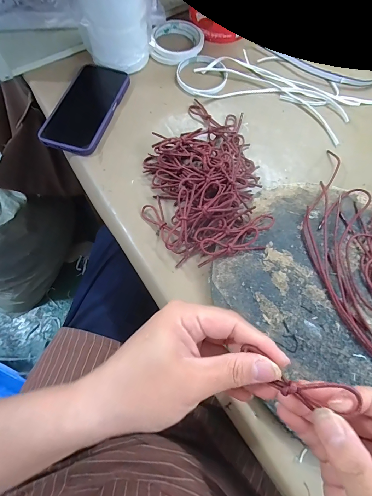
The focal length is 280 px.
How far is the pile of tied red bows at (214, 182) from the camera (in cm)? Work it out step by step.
Edges: (198, 101), (199, 266)
True span ≈ 21.1 cm
Span in the image = √((199 − 198)² + (266 − 101)²) = 165 px
Depth = focal length × true span ÷ span in the image = 280 × 21.1 ÷ 165 = 35.8 cm
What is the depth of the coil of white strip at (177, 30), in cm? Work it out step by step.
Edges: (149, 43), (204, 43)
True span ≈ 9.4 cm
Span in the image = 204 − 149 = 55 px
Depth = focal length × true span ÷ span in the image = 280 × 9.4 ÷ 55 = 47.9 cm
